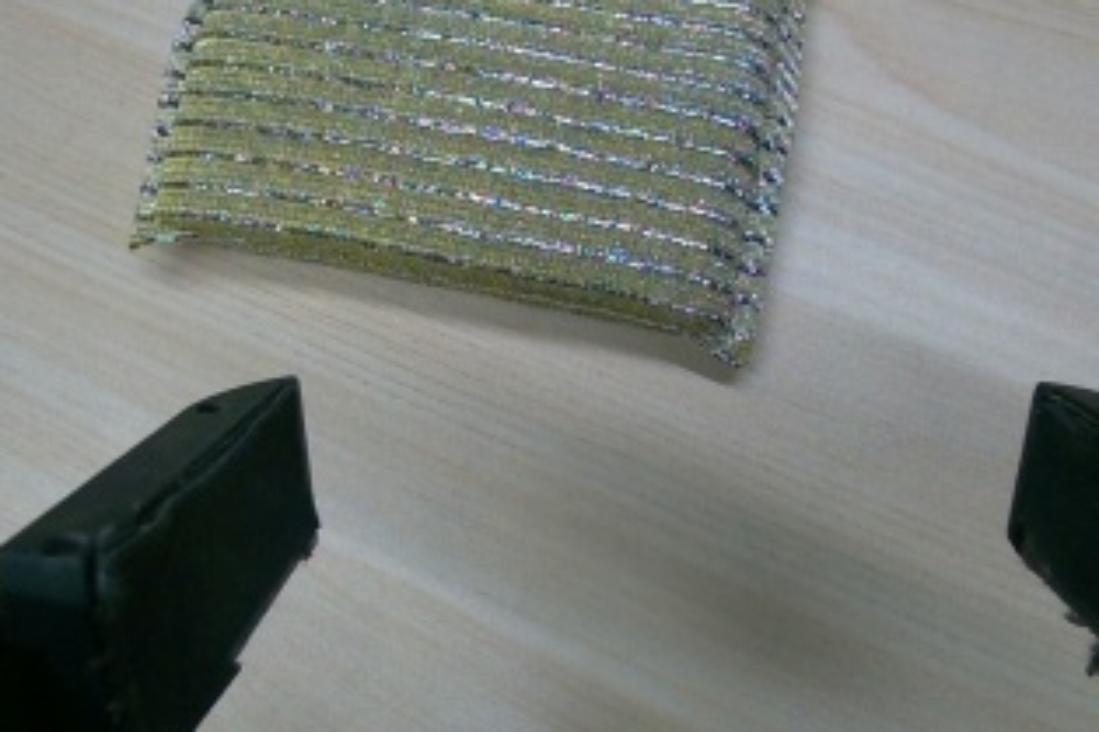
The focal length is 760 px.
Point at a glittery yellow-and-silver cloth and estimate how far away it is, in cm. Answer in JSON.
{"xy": [474, 113], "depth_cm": 15.2}
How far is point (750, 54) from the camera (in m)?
0.155
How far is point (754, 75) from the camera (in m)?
0.154
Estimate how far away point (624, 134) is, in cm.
15.0
